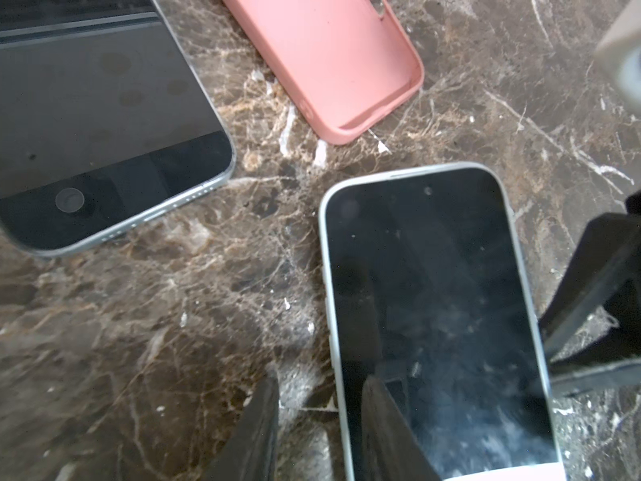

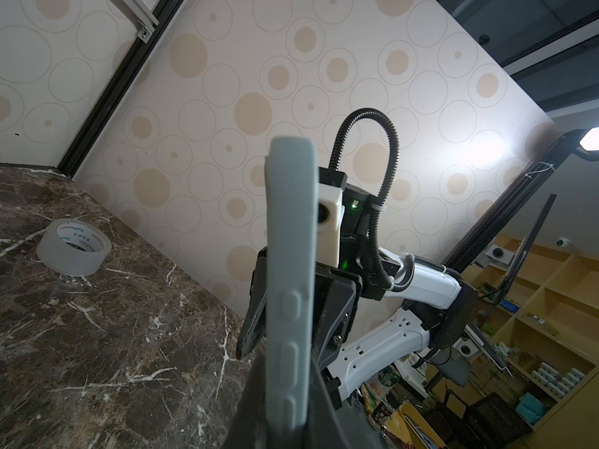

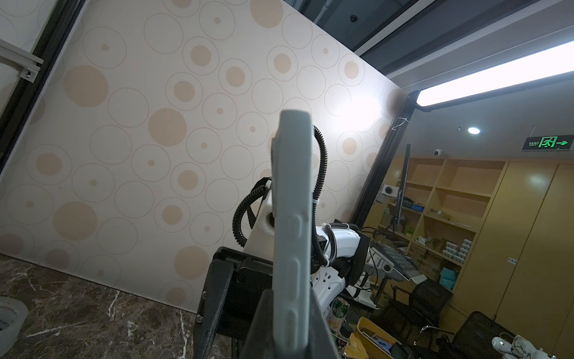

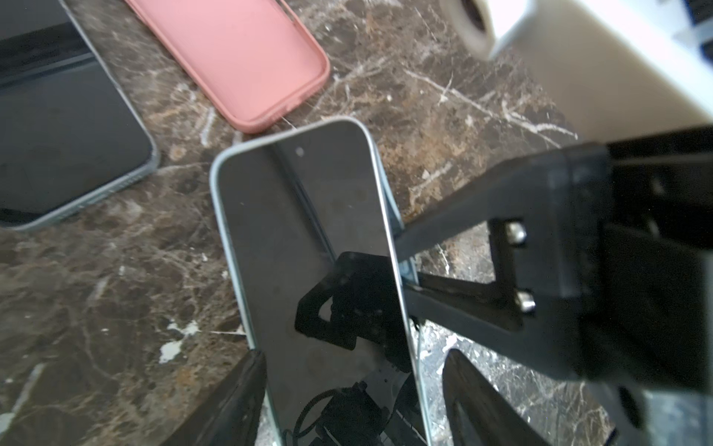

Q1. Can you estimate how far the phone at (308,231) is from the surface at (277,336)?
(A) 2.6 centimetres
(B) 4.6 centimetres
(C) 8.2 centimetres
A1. (B)

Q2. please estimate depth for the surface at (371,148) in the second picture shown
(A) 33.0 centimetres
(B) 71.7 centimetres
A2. (B)

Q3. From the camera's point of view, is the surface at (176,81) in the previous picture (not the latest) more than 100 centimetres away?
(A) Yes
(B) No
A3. (B)

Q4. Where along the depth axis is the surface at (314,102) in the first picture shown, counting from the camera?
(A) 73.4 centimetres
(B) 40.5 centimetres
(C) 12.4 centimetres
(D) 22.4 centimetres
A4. (C)

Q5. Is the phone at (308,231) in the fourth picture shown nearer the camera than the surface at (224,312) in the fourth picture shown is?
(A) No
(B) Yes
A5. (B)

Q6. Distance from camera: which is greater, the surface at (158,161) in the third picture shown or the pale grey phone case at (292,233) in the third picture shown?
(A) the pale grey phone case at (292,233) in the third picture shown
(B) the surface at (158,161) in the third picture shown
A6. (B)

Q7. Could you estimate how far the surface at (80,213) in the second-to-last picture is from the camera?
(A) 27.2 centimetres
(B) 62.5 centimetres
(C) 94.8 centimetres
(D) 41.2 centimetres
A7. (B)

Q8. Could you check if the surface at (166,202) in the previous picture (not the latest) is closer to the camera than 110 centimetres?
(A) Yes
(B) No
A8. (A)

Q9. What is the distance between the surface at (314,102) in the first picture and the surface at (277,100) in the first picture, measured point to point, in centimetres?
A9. 1.7 centimetres

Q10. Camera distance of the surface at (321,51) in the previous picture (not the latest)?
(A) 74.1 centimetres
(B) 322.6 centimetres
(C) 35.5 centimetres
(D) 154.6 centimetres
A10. (A)

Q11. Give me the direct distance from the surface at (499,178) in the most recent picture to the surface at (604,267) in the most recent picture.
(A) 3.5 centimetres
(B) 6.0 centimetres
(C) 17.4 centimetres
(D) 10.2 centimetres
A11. (A)

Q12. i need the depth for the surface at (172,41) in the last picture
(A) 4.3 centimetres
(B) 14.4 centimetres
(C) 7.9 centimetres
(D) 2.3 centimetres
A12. (B)

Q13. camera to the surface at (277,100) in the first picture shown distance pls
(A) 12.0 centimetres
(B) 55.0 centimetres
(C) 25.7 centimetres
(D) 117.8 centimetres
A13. (A)

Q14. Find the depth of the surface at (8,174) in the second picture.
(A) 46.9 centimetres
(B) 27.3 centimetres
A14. (A)

